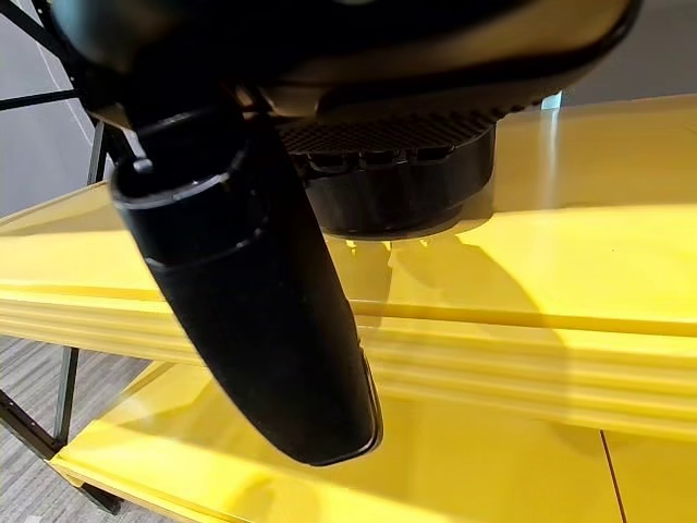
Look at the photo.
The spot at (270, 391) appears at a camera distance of 7.1 cm.
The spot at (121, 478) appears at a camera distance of 48.1 cm.
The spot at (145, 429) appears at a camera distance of 54.9 cm.
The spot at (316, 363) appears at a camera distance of 7.0 cm.
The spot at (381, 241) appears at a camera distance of 16.9 cm.
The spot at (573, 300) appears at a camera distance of 11.2 cm.
